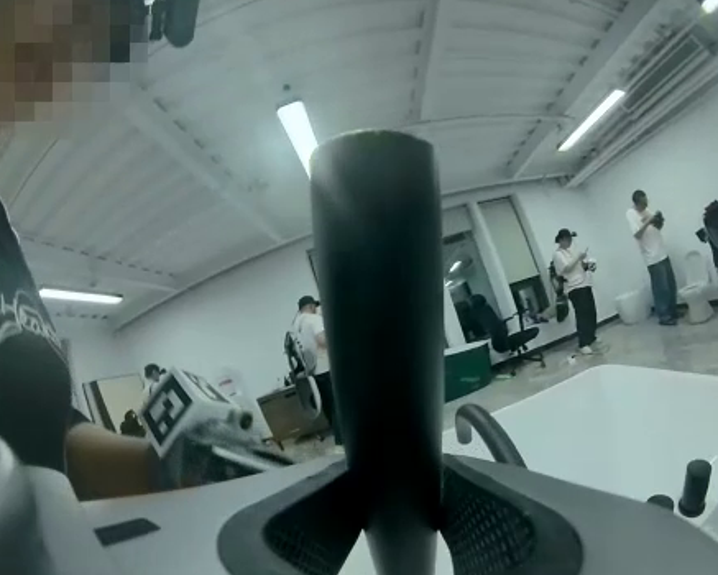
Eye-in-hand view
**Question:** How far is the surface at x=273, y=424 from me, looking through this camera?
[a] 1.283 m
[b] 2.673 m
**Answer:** [b] 2.673 m

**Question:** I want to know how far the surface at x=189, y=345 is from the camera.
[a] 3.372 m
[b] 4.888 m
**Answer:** [a] 3.372 m

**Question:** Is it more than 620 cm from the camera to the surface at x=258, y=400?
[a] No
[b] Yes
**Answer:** [a] No

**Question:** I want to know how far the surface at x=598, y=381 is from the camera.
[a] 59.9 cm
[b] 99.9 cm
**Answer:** [a] 59.9 cm

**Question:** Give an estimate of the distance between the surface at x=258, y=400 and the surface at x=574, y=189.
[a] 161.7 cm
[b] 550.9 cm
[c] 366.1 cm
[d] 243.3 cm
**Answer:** [b] 550.9 cm

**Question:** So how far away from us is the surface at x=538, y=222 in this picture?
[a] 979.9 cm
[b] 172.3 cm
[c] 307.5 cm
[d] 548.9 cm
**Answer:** [c] 307.5 cm

